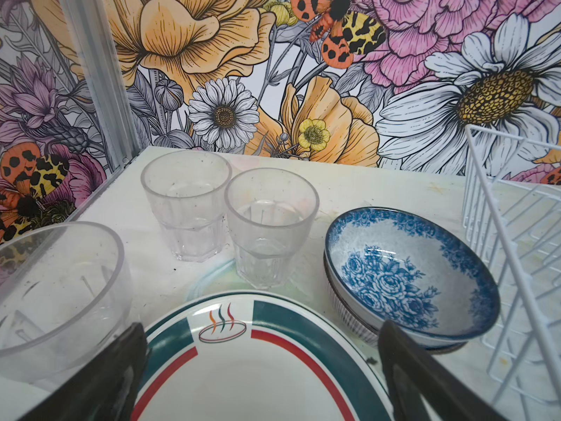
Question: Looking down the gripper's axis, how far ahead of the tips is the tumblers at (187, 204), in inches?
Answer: Approximately 4.6 in.

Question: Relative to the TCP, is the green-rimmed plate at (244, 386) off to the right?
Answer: No.

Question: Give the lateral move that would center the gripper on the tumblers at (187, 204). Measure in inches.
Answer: Around 2.5 in left.

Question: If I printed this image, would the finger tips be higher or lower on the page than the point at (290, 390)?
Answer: In the image, the finger tips appear higher than the point at (290, 390).

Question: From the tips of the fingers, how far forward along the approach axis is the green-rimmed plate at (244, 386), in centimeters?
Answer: About 2.8 cm, forward only.

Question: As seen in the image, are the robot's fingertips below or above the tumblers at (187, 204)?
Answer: The robot's fingertips appear below the tumblers at (187, 204) in the image.

